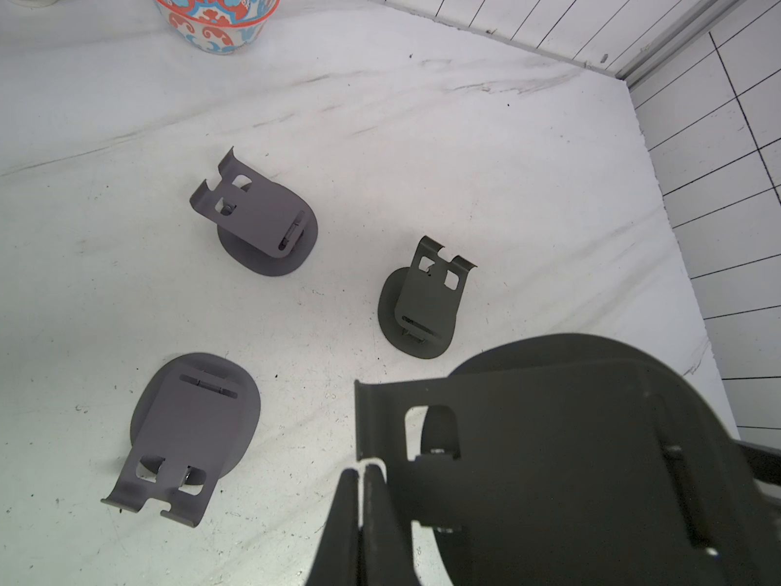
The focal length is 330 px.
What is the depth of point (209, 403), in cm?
22.6
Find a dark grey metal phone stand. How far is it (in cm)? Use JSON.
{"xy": [268, 226], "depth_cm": 27.1}
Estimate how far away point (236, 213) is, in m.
0.265
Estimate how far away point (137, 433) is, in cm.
21.2
